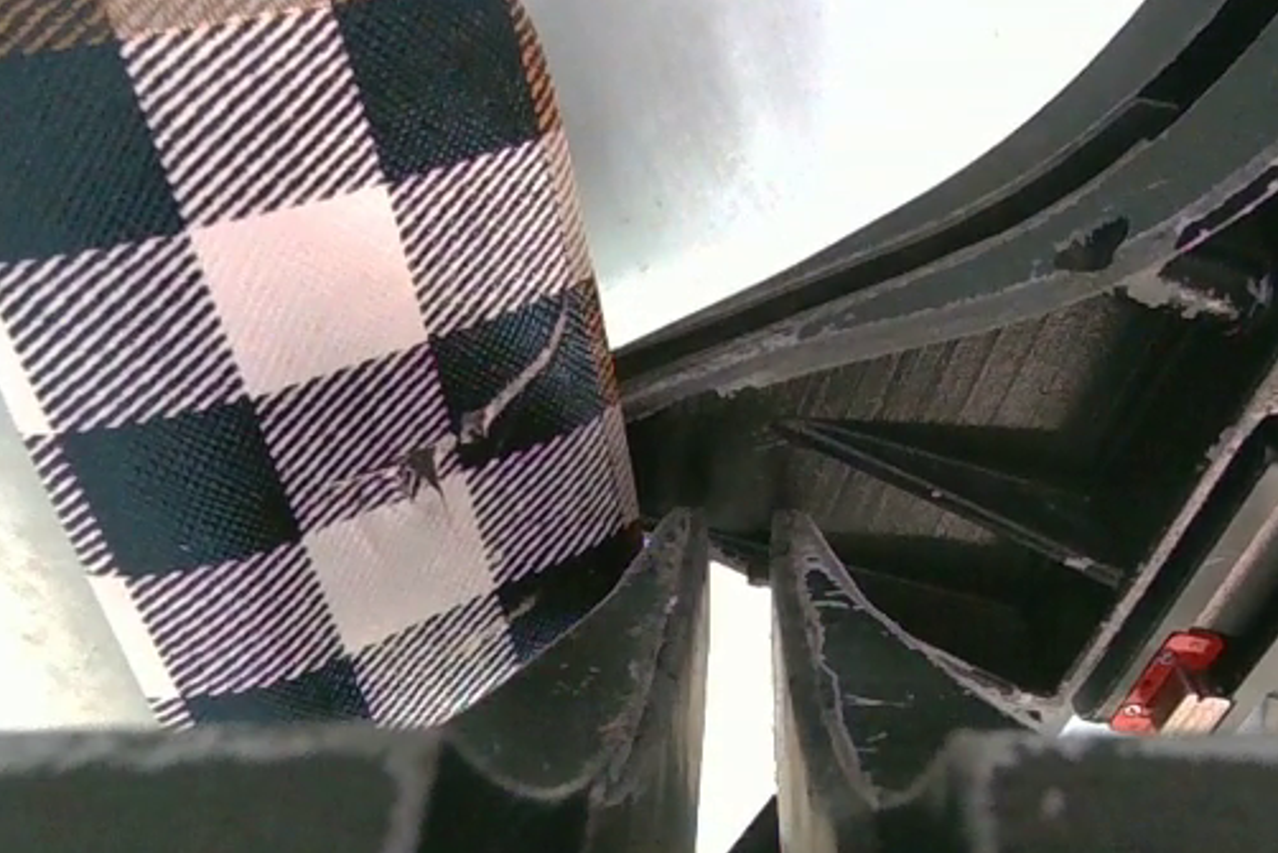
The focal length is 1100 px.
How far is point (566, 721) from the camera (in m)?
0.077
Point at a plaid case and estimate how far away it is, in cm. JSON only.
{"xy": [238, 154], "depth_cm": 10.0}
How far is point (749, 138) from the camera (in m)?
0.201
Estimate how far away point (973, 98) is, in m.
0.249
